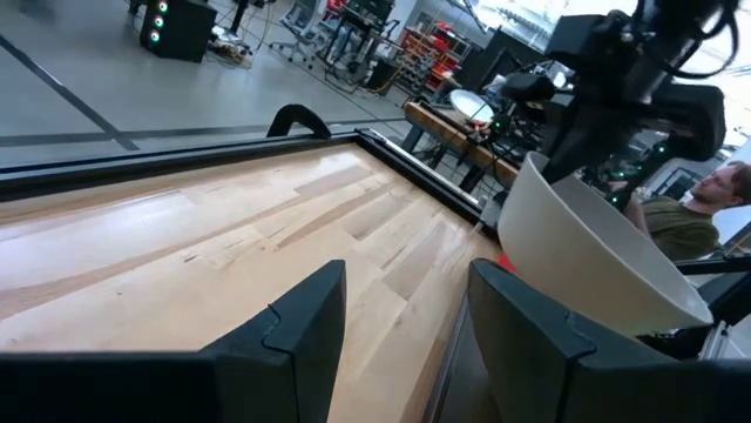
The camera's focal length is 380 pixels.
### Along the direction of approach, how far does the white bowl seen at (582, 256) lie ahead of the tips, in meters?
roughly 0.117 m

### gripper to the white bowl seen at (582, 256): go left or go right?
right

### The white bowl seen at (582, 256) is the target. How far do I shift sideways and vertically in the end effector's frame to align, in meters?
0.118 m to the right, 0.050 m down

